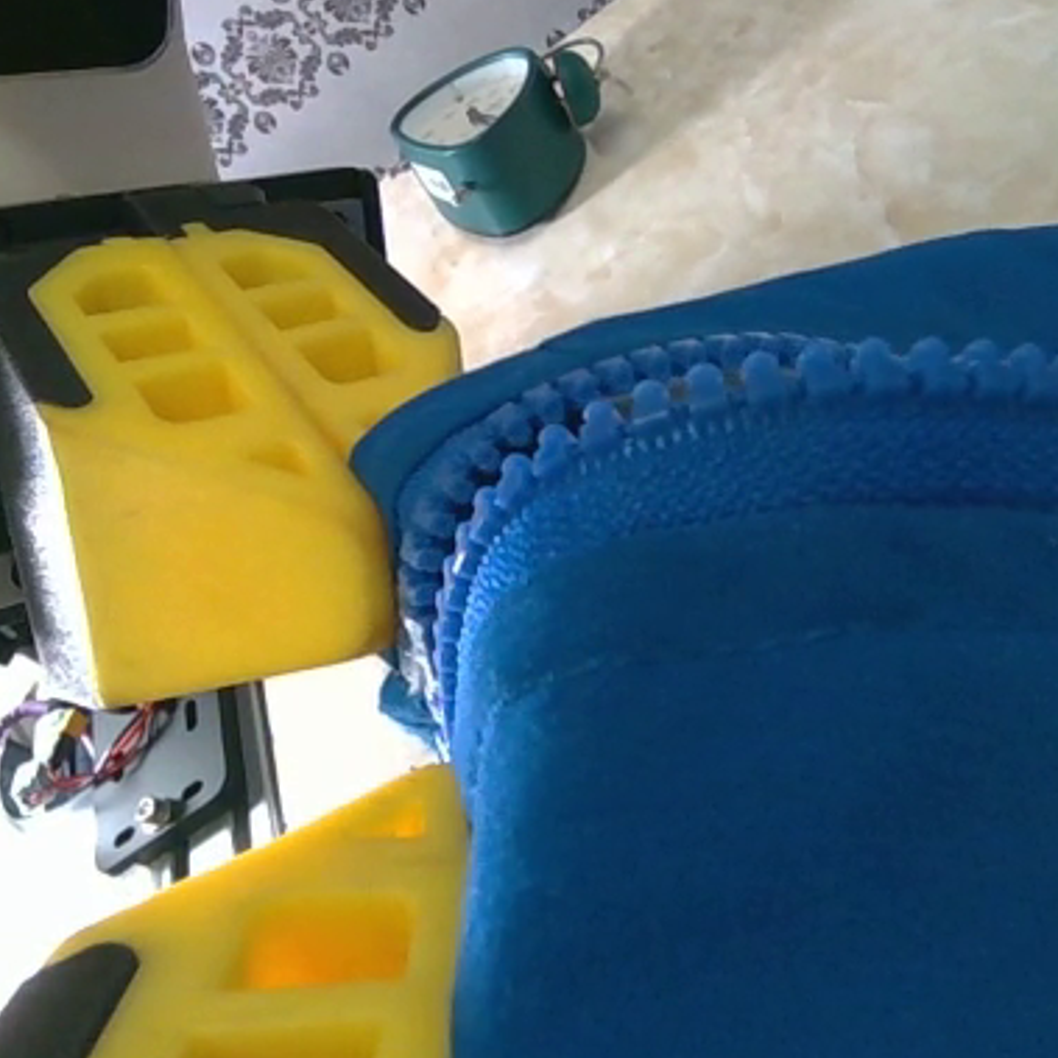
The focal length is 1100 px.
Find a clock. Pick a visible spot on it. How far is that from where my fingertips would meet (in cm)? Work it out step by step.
Where the fingertips would meet: at (485, 828), depth ≈ 9.3 cm
Clock: at (498, 129), depth ≈ 49.3 cm
Forward = object depth − fingertip depth = 49.3 − 9.3 = 40.0 cm
Right of the fingertips ≈ 0.9 cm
Down from the fingertips ≈ -16.3 cm
Total distance = √(forward² + right² + down²) = √(40.0² + 0.9² + (-16.3)²) = 43.2 cm
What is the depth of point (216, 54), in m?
0.660
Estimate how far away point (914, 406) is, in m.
0.072
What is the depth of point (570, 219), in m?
0.518
